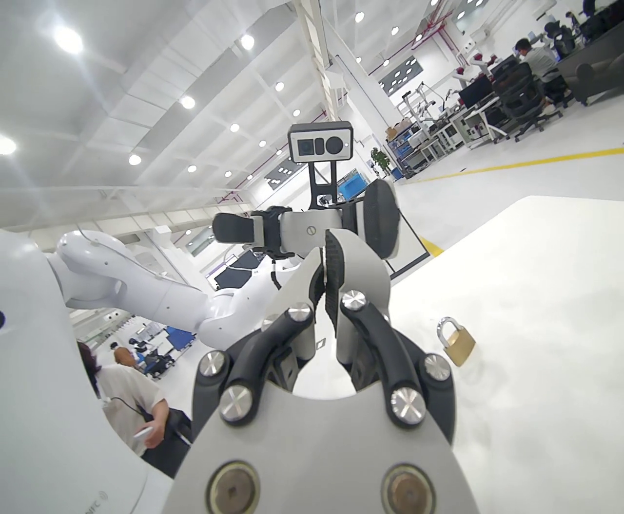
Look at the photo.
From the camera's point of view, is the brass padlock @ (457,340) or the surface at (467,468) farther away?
the brass padlock @ (457,340)
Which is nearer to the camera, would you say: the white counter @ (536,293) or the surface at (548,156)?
the white counter @ (536,293)
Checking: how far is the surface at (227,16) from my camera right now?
approx. 9.5 feet
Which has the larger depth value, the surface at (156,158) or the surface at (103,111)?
the surface at (156,158)
